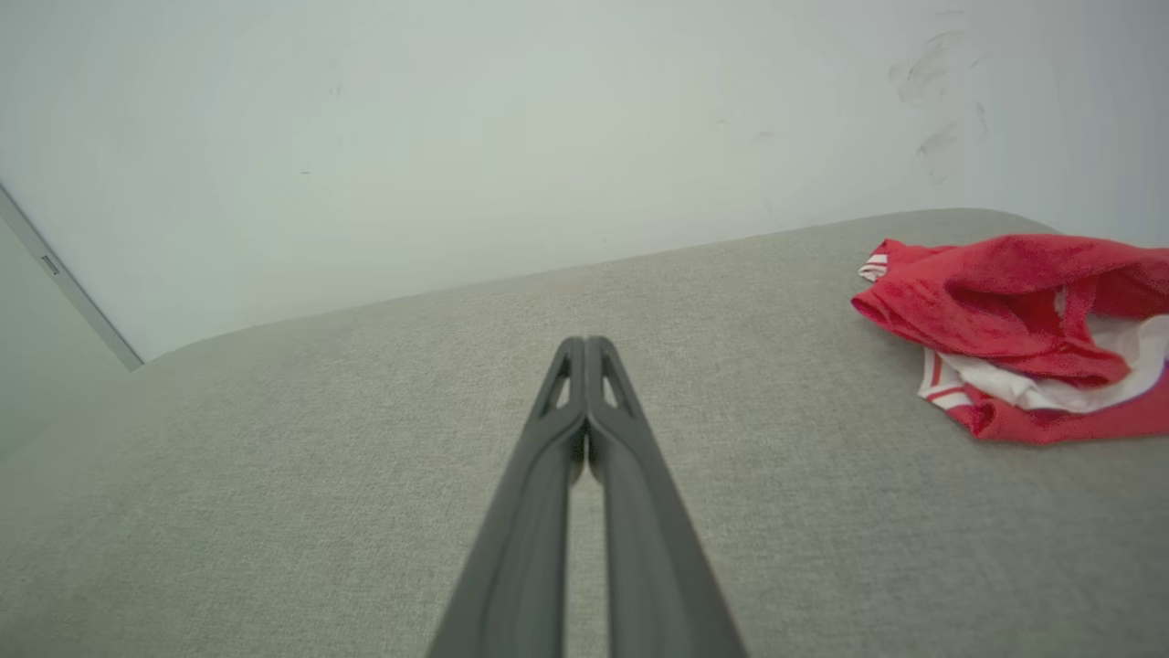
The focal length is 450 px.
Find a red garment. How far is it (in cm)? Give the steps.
Location: (972, 300)
Opposite edges: (1002, 365), (1020, 235)
Size in the image = √((1020 - 1002)² + (365 - 235)²) = 131 px
Physical size ≈ 6.4 cm
Distance from the camera = focal length × physical size / size in the image = 450 × 6.4 / 131 = 22.0 cm
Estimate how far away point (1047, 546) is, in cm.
16.4
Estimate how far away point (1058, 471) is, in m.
0.185
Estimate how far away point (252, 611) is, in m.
0.221
